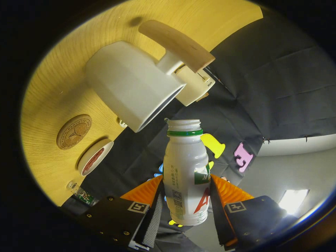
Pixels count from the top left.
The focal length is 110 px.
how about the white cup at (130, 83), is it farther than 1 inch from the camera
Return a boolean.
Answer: true
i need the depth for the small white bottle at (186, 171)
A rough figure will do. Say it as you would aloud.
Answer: four inches
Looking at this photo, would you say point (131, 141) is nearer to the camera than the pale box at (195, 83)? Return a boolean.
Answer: false
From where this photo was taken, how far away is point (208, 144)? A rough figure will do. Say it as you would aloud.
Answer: twenty-nine inches
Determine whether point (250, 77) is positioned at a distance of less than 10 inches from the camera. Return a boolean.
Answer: false
